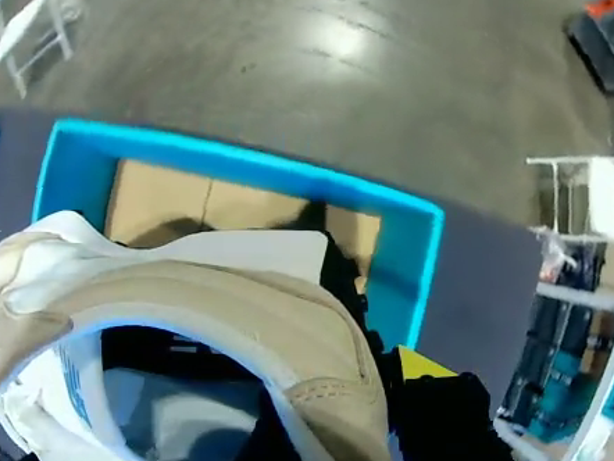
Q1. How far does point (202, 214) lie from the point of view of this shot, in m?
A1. 0.333 meters

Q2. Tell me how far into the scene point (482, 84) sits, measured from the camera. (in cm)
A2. 119.8 centimeters

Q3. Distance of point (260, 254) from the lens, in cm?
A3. 12.0 centimeters

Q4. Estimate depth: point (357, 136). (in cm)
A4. 114.3 centimeters

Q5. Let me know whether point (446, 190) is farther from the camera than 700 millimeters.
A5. yes

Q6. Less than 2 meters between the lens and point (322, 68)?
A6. yes

